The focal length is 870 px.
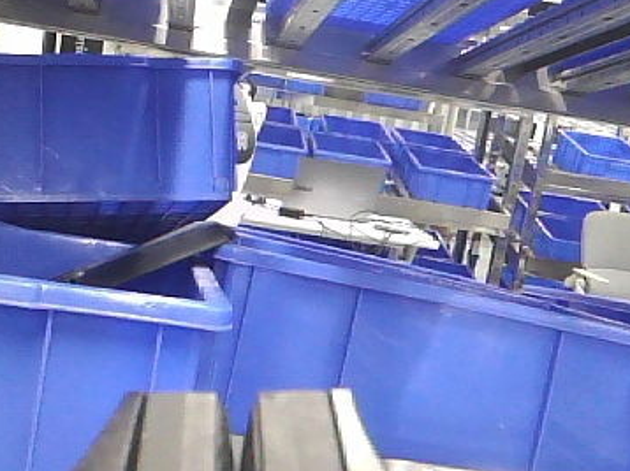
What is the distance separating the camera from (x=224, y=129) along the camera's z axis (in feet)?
3.462

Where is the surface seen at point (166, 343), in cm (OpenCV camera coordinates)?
(-9.4, 6.9, 54.8)

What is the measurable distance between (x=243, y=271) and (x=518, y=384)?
0.894ft

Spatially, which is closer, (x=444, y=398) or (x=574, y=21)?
(x=444, y=398)

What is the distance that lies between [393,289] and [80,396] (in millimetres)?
352

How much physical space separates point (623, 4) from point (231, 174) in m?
0.472

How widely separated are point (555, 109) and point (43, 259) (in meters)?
0.859

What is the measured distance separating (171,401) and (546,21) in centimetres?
112.0

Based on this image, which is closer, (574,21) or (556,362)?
(556,362)

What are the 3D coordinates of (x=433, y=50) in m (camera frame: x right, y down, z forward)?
(0.189, -0.298, 1.408)

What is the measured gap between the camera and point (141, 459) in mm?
99

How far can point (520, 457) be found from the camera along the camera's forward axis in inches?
32.80

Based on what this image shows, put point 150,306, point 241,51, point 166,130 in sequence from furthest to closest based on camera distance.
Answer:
point 241,51 > point 166,130 > point 150,306

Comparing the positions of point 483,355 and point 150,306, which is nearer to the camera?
point 150,306

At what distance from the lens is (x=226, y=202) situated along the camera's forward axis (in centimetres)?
103.4

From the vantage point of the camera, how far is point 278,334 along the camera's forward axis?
2.654 ft

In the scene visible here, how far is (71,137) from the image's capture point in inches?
39.22

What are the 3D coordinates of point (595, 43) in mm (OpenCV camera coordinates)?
(378, -263, 1220)

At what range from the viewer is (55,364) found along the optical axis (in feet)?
1.747

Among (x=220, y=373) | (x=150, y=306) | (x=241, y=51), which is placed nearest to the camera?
(x=150, y=306)

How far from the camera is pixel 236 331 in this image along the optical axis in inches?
31.66

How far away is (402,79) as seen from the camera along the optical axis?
140.0 cm
